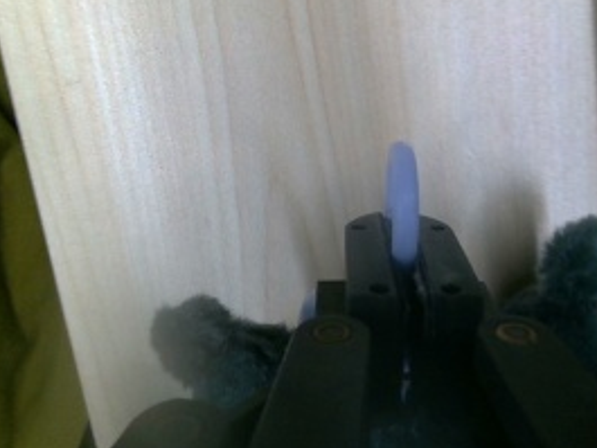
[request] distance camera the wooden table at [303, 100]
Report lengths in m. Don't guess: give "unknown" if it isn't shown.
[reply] Looks like 0.125 m.
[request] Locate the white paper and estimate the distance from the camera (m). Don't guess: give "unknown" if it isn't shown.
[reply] unknown
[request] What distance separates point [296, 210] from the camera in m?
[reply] Its depth is about 0.132 m.
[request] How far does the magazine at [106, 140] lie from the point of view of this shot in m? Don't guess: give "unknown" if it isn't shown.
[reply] unknown
